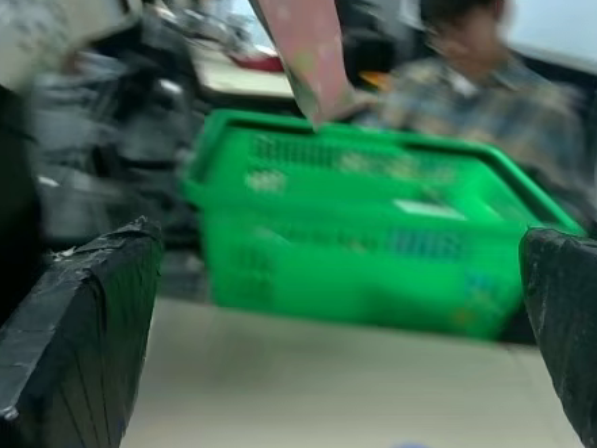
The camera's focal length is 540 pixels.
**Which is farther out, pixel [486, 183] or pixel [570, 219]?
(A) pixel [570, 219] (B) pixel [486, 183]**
B

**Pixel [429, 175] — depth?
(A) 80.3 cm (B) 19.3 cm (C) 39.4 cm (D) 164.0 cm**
A

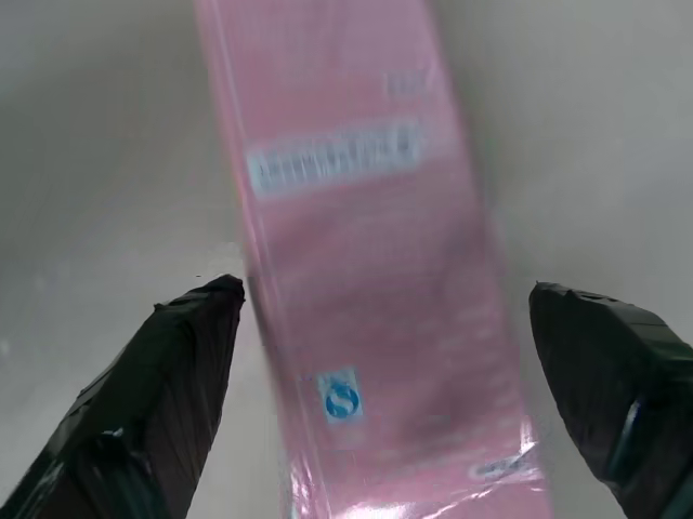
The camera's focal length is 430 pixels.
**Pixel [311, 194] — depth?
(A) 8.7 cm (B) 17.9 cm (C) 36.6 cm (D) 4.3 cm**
A

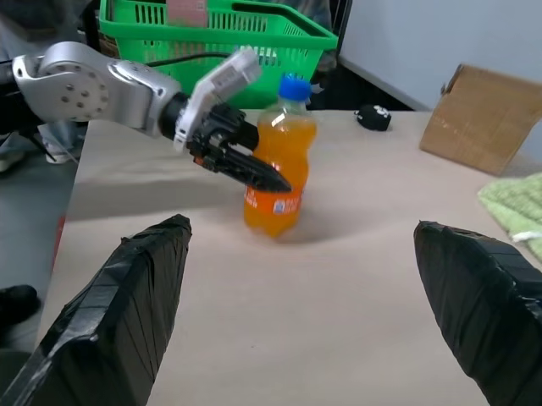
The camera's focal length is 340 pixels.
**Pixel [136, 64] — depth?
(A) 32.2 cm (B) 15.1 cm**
A

